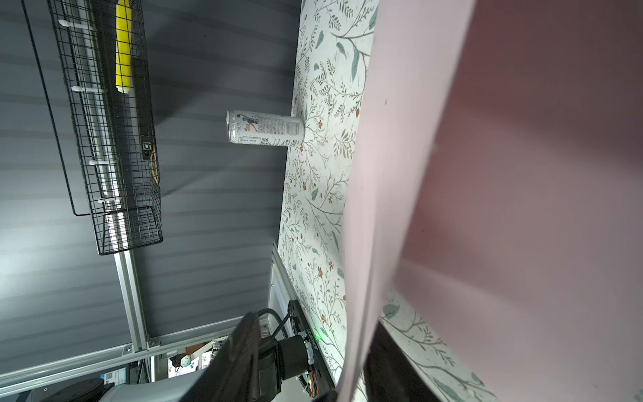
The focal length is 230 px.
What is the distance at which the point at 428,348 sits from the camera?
0.212 metres

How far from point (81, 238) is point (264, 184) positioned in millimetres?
414

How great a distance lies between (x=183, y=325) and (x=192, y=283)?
149mm

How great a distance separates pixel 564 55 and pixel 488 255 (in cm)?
12.0

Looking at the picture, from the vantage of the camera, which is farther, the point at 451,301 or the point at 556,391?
the point at 451,301

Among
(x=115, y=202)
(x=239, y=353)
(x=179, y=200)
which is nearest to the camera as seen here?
(x=239, y=353)

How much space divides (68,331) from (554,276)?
2.953ft

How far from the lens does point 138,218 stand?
0.506m

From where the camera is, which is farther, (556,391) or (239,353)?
(556,391)

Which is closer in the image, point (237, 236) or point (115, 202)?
point (115, 202)

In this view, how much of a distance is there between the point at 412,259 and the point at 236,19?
52.6 centimetres

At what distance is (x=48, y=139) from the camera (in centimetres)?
41.5

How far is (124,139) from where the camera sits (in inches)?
17.81

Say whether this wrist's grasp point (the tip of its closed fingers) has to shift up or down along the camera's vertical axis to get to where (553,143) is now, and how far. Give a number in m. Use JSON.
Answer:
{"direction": "up", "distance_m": 0.079}

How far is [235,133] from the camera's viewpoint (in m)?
0.402

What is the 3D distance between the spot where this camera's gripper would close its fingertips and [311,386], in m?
0.469

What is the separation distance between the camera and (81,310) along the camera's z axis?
553mm

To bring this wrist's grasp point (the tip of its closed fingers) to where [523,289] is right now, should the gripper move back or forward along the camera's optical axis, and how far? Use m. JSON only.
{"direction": "forward", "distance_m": 0.051}

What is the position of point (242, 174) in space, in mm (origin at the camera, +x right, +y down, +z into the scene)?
(-175, -52, 586)

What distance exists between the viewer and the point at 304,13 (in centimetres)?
44.2

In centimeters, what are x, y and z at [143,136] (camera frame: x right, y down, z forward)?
(-25.5, -8.5, 34.6)

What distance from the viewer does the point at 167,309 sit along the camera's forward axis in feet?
2.134

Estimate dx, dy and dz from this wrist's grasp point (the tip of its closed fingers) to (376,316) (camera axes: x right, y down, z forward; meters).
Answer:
(0.027, -0.006, -0.005)

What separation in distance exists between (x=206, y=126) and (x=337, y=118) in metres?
0.323

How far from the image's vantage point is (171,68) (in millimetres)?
449

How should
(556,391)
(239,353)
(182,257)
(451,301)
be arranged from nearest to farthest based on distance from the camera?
(239,353) → (556,391) → (451,301) → (182,257)

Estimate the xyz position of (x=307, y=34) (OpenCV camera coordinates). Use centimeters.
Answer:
(-0.5, -28.7, 43.0)
